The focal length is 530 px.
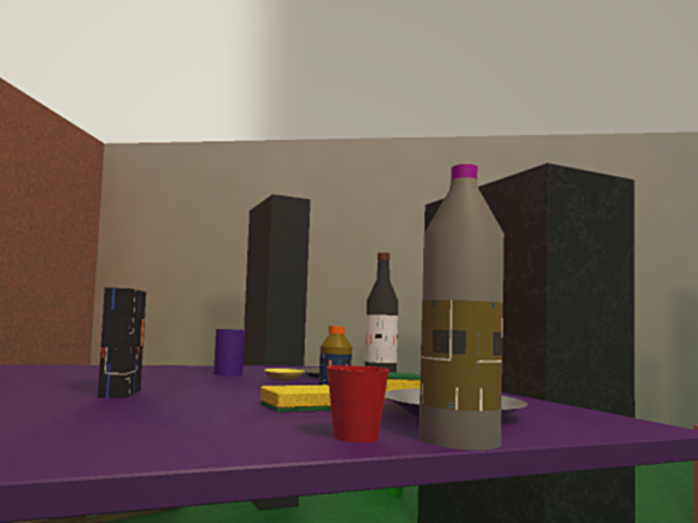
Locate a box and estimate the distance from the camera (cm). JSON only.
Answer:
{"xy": [122, 342], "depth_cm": 77.8}

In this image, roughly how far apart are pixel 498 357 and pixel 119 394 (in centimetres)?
55.2

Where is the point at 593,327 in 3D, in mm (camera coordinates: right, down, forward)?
(809, 221, 1807)

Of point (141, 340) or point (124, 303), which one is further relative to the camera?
point (141, 340)

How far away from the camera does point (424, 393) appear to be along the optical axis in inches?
22.90

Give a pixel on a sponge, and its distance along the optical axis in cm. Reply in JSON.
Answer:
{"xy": [295, 398], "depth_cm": 72.5}

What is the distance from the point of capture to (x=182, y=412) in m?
0.675

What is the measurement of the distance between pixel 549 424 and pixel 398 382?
25.6 cm

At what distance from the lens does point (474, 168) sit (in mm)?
616

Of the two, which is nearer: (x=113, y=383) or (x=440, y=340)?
(x=440, y=340)

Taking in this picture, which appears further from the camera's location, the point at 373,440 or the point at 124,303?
the point at 124,303

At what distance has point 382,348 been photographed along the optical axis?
1.224m

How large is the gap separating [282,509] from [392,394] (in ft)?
6.306

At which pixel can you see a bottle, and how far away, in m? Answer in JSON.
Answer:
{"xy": [382, 319], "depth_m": 1.232}

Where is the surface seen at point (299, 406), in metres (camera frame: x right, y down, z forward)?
(-0.070, 0.204, 0.728)

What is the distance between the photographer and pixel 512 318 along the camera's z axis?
6.066ft

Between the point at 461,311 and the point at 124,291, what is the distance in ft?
1.684

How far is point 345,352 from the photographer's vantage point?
935 mm

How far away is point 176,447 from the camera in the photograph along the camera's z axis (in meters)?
0.489

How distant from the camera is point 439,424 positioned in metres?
0.560
